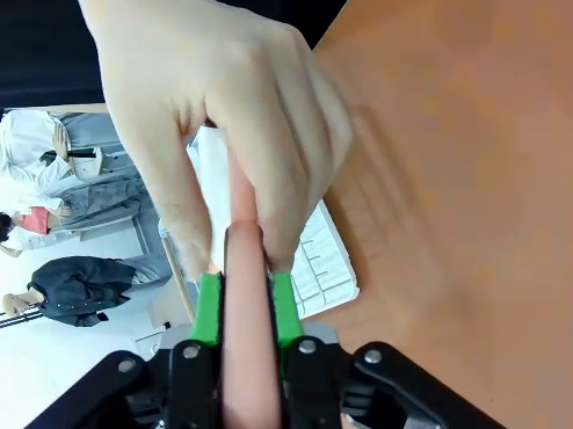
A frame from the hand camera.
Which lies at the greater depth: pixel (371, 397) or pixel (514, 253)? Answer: pixel (514, 253)
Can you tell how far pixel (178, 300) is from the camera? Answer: 203.9cm
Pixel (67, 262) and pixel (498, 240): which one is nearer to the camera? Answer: pixel (498, 240)
